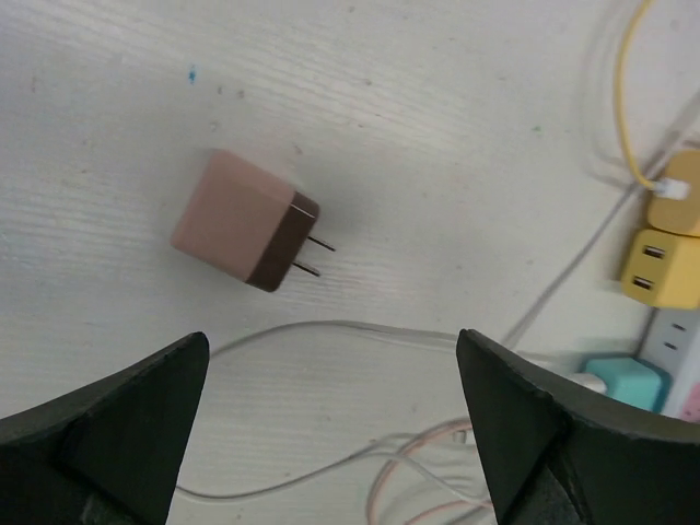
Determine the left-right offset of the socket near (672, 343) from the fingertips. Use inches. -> 7.9 in right.
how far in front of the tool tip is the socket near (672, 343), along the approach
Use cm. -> 5.5 cm.
